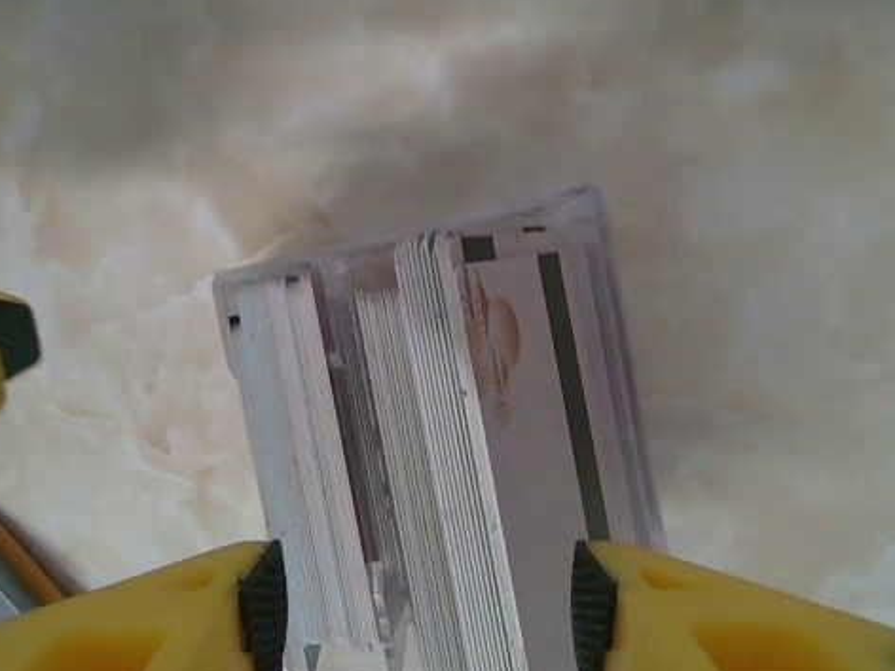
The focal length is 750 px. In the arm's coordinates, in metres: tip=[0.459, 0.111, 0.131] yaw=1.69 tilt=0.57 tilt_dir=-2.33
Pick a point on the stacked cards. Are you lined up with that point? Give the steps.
Stacked cards: at (482, 459)
Spot straight below the gripper: (502, 505)
Error right in the picture ≈ -0.003 m
Error up in the picture ≈ 0.007 m
Picture right, in the arm's axes = (cos(yaw), sin(yaw)) = (cos(1.69), sin(1.69)) = (-0.119, 0.993)
Picture up, in the arm's axes = (-sin(yaw), cos(yaw)) = (-0.993, -0.119)
Move = error right × picture right + error up × picture up = -0.003 × (-0.119, 0.993) + 0.007 × (-0.993, -0.119) = (-0.007, -0.004) m
New position = tip + move = (0.459, 0.111) + (-0.007, -0.004) = (0.452, 0.107) m
Length of the move = √((-0.007)² + (-0.004)²) = 0.008 m
Lined up (within 0.02 m)? 0.008 < 0.02, so yes
